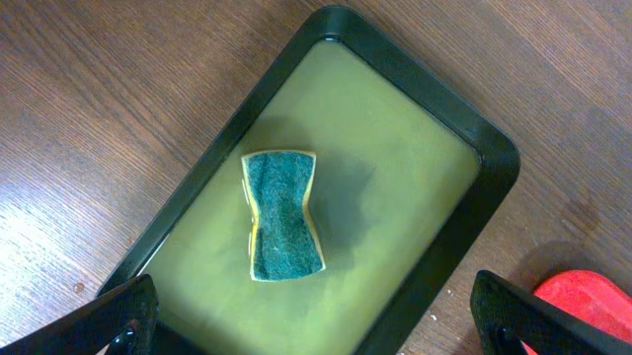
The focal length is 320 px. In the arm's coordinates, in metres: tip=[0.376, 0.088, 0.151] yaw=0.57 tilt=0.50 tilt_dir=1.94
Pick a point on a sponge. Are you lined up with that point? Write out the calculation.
Sponge: pixel (286, 252)
Where the gripper would land: (295, 231)
Error right in the picture ≈ -0.006 m
Error up in the picture ≈ -0.014 m
Picture right, in the arm's axes = (cos(yaw), sin(yaw)) = (cos(0.57), sin(0.57)) = (0.842, 0.540)
Picture up, in the arm's axes = (-sin(yaw), cos(yaw)) = (-0.540, 0.842)
Move = error right * picture right + error up * picture up = -0.006 * (0.842, 0.540) + (-0.014) * (-0.540, 0.842) = (0.003, -0.015) m
Target = tip + move = (0.376, 0.088) + (0.003, -0.015) = (0.379, 0.073) m
Length of the move = sqrt(0.003^2 + (-0.015)^2) = 0.015 m
Lined up (within 0.02 m)? 0.015 < 0.02, so yes
